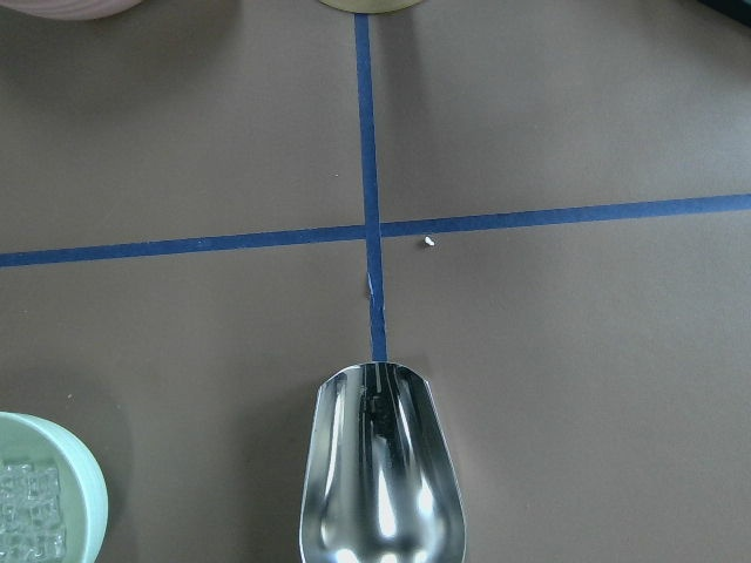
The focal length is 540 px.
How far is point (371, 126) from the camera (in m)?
0.380
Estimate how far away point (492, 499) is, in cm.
35.1
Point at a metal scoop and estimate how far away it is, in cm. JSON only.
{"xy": [381, 501], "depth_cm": 33.1}
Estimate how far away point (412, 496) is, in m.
0.330
